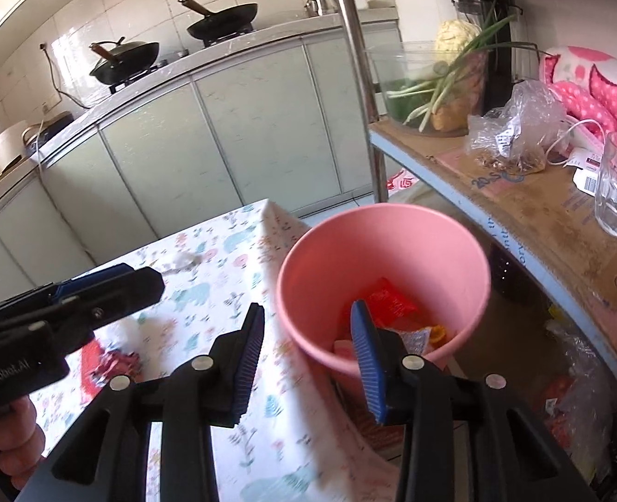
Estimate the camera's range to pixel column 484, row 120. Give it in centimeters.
28.2 cm
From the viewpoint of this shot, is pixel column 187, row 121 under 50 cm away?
no
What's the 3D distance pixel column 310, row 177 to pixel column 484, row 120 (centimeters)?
86.3 cm
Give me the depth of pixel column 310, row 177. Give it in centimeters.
110.8 cm
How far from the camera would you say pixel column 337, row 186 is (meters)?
1.165 m
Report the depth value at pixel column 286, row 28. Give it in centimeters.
72.2 cm
